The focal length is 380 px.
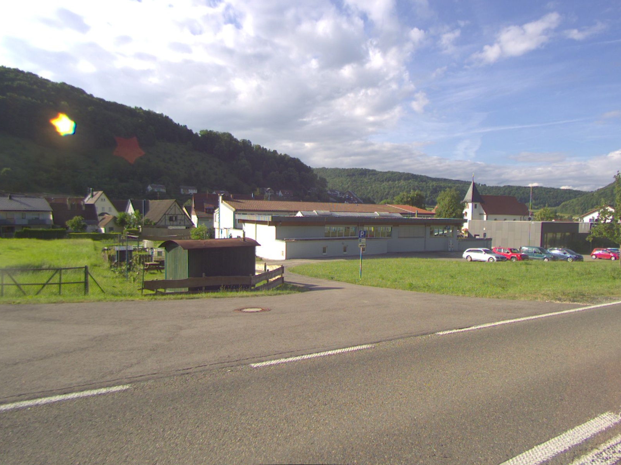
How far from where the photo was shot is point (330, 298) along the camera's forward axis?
32.7 ft

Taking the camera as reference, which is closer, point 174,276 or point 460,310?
point 460,310

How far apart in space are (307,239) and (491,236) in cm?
4545

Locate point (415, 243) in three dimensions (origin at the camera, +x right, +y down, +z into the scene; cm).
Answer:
(1545, 163, 5661)

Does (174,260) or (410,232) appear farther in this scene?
(410,232)

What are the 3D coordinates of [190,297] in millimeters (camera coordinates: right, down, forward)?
(-3255, 1703, 10307)

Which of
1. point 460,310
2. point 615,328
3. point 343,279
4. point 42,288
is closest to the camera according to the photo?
point 615,328

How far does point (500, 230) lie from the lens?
72164mm

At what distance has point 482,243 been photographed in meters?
64.8

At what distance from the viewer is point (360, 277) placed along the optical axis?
19.5 meters

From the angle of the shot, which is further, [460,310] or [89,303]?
[89,303]

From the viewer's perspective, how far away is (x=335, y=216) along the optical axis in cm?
4879

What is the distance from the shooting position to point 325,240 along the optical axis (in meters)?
46.6

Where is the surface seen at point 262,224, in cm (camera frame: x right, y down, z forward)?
(-619, -99, 4921)

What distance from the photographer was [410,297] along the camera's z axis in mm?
10347

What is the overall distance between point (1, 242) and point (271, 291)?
52841 millimetres

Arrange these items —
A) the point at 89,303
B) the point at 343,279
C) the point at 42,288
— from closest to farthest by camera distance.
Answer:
1. the point at 89,303
2. the point at 42,288
3. the point at 343,279

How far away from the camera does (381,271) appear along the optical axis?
24204 millimetres

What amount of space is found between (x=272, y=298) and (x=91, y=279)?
9.26m

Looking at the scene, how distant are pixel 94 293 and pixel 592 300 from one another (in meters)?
13.1

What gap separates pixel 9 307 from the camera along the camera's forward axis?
858 cm

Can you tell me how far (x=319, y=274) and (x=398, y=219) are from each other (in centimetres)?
3512

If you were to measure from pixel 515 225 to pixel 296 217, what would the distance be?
148ft
